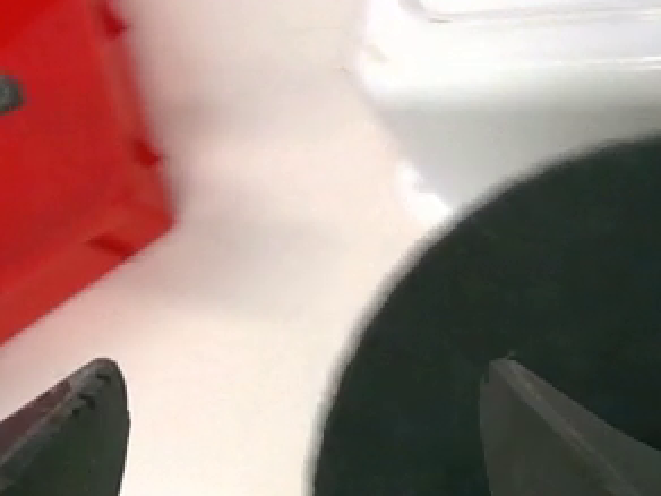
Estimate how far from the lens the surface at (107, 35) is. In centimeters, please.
about 69.4 cm
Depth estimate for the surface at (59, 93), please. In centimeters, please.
about 77.1 cm
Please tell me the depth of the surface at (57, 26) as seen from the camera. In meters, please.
about 0.801 m
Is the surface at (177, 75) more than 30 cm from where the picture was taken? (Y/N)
Y
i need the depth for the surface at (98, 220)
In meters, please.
about 0.598 m
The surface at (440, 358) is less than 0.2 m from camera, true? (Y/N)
N
